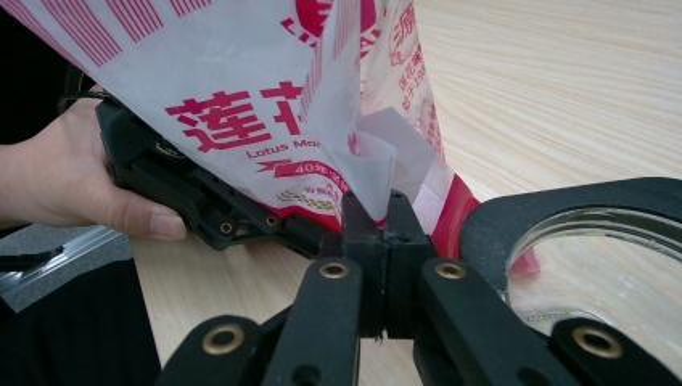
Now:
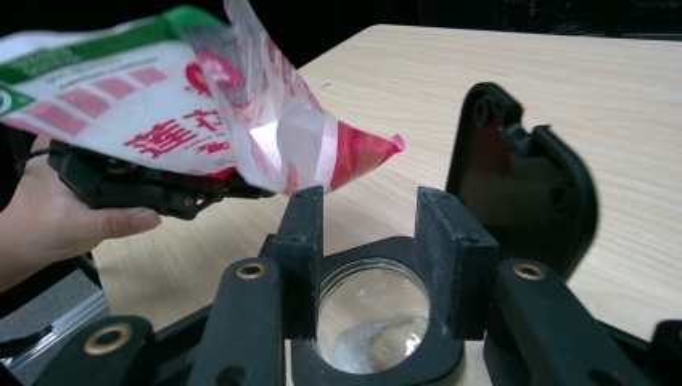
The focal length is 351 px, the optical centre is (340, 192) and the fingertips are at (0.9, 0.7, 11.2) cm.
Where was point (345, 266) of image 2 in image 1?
[554, 216]
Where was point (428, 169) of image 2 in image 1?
[563, 116]
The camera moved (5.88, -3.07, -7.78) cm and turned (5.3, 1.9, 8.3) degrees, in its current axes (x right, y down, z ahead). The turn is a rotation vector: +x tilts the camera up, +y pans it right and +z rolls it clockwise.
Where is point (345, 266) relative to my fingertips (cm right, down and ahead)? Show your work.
In image 1: (554, 216)
Lens distortion: small
With the camera's turn undone = (554, 216) rotated by (-5.3, -1.9, -8.3) degrees = (543, 218)
Shift in x = 543 - 345 = 198 px
Pixels from centre = 543 - 340 = 203 px
Depth = (focal length × move right - pixels from centre × move ahead) / shift = (351 × 5.88 - 203 × (-7.78)) / 198 = (2063.88 - (-1579.34)) / 198 = 3643.22 / 198 = 18.4 cm
Right of the camera = (x - centre x) × depth / focal length = (345 - 340) × 18.4 / 351 = 0.3 cm
Down from the camera = (y - centre y) × depth / focal length = (266 - 192) × 18.4 / 351 = 3.9 cm
From the fingertips = (right, down, depth) - fingertips = (0.3, 3.9, 18.4) - (0.9, 0.7, 11.2) = (-0.6, 3.2, 7.2) cm
Between the fingers? no
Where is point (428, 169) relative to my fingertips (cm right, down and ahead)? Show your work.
In image 1: (563, 116)
Lens distortion: small
With the camera's turn undone = (563, 116) rotated by (-5.3, -1.9, -8.3) degrees = (533, 121)
Shift in x = 533 - 428 = 105 px
Pixels from centre = 533 - 340 = 193 px
Depth = (focal length × move right - pixels from centre × move ahead) / shift = (351 × 5.88 - 193 × (-7.78)) / 105 = (2063.88 - (-1501.54)) / 105 = 3565.42 / 105 = 34.0 cm
Right of the camera = (x - centre x) × depth / focal length = (428 - 340) × 34.0 / 351 = 8.5 cm
Down from the camera = (y - centre y) × depth / focal length = (169 - 192) × 34.0 / 351 = -2.2 cm
From the fingertips = (right, down, depth) - fingertips = (8.5, -2.2, 34.0) - (0.9, 0.7, 11.2) = (7.6, -2.9, 22.8) cm
Between the fingers? no
